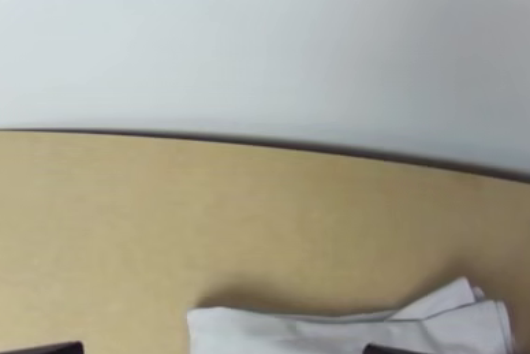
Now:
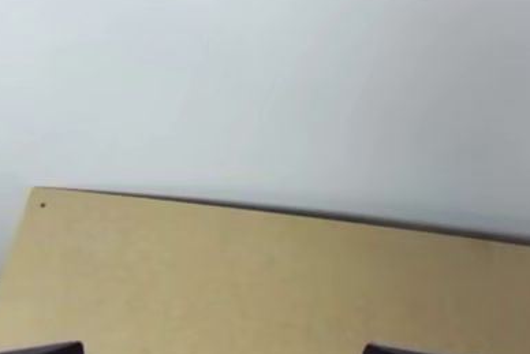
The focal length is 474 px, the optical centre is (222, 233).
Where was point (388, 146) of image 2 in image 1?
[359, 68]
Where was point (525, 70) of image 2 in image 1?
out of view
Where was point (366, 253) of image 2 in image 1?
[335, 190]
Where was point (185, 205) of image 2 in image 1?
[126, 140]
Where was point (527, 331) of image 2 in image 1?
[518, 280]
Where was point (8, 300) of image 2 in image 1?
out of view
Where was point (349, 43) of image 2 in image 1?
out of view
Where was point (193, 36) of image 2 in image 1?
out of view
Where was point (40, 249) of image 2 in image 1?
out of view
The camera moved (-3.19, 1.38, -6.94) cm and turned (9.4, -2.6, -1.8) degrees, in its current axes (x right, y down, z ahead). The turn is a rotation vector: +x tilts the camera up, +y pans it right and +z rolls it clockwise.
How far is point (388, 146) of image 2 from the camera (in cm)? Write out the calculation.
Match in image 1: (359, 68)
Lens distortion: too large to triangulate
Depth ≈ 48.8 cm
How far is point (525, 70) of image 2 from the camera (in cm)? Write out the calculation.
Match in image 1: out of view, so can't triangulate
Depth ≈ 37.6 cm
